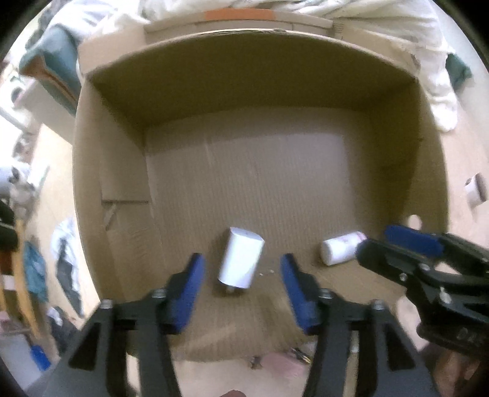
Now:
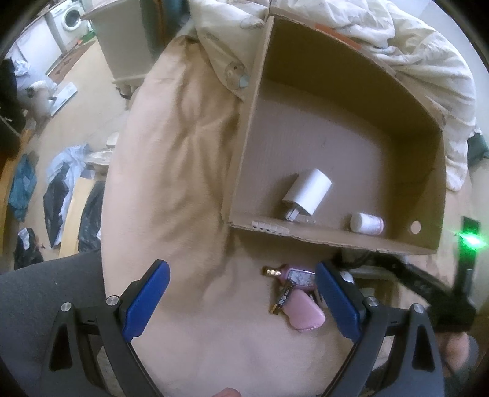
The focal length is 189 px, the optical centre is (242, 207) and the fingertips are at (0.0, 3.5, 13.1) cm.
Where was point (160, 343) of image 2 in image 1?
out of view
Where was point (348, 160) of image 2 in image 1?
[297, 175]
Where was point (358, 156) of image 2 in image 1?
[310, 161]
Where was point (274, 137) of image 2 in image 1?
[187, 196]
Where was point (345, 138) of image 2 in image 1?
[285, 146]
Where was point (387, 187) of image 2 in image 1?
[368, 179]
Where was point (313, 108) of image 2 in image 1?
[225, 129]
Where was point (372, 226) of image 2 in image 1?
[349, 251]
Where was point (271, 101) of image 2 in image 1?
[168, 150]
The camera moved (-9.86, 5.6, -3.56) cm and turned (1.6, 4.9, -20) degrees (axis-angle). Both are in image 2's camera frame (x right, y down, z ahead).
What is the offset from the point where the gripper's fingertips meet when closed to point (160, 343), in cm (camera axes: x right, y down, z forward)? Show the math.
Match in image 1: out of view, so can't triangulate
Depth by eye ≈ 15.5 cm
Right of the camera ≈ -9.1 cm
Down from the camera ≈ 15.1 cm
From the fingertips = (right, down, depth) - fingertips = (-9.1, 15.1, 15.5) - (0.0, 3.5, 13.1) = (-9.1, 11.6, 2.4) cm
Between the fingers? no
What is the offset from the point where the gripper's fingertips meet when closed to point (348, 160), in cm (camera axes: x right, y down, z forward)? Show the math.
Match in image 1: (297, 175)
Lens distortion: too large to triangulate
Depth by eye ≈ 22.3 cm
Right of the camera ≈ 14.4 cm
Down from the camera ≈ -6.4 cm
From the fingertips = (right, down, depth) - fingertips = (14.4, -6.4, 22.3) - (0.0, 3.5, 13.1) = (14.4, -9.9, 9.2) cm
Between the fingers? no
